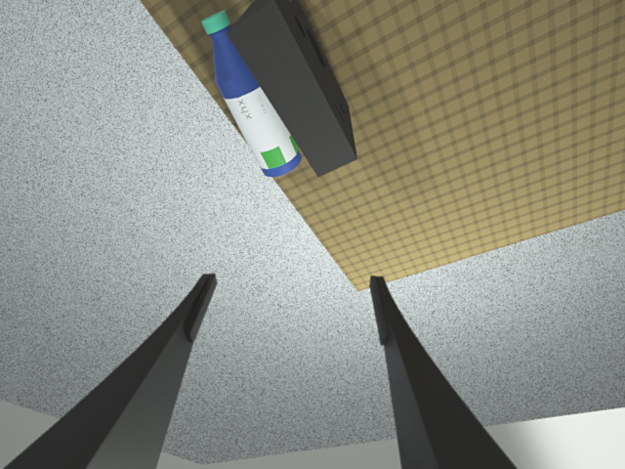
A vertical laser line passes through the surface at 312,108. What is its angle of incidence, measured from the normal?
Approximately 0 deg
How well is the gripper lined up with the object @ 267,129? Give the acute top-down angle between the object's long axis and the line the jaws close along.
Approximately 71 deg
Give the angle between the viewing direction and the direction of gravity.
Approximately 43 deg
